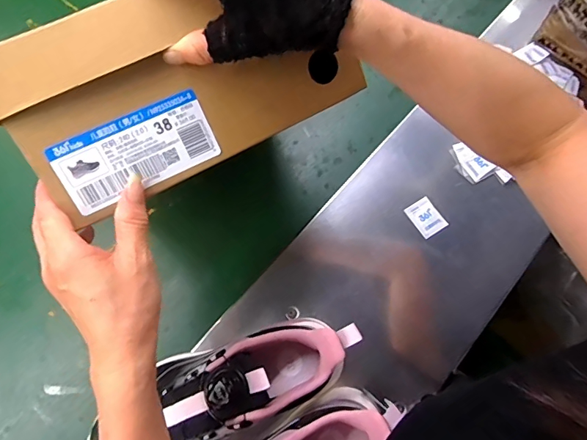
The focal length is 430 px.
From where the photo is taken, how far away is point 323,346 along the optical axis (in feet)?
1.23

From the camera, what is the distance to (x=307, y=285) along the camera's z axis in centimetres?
52.2

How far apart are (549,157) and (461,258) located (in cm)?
23.6

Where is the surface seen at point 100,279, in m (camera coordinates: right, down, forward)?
(-0.119, 0.037, 0.264)

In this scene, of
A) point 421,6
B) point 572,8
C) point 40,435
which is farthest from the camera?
point 421,6

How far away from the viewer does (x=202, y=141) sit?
312mm

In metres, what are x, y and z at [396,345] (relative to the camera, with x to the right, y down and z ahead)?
(0.123, 0.150, 0.506)

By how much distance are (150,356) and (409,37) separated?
0.868 feet

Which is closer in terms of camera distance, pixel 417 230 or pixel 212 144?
pixel 212 144

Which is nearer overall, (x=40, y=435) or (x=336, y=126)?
(x=40, y=435)

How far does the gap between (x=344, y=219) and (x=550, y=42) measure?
0.40 meters

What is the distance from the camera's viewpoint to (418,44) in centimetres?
27.8

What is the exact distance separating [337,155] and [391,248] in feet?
0.50

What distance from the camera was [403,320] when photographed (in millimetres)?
514

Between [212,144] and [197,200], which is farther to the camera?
[197,200]

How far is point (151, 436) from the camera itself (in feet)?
0.88

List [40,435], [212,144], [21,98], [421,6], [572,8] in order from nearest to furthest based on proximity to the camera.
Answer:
[21,98] < [212,144] < [40,435] < [572,8] < [421,6]

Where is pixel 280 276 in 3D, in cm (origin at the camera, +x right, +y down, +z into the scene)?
(-1.6, 7.0, 52.1)

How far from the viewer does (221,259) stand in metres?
0.56

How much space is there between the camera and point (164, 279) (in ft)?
1.75

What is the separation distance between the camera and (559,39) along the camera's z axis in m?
0.60

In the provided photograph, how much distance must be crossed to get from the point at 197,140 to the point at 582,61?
22.60 inches

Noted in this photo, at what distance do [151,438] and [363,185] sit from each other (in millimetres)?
374
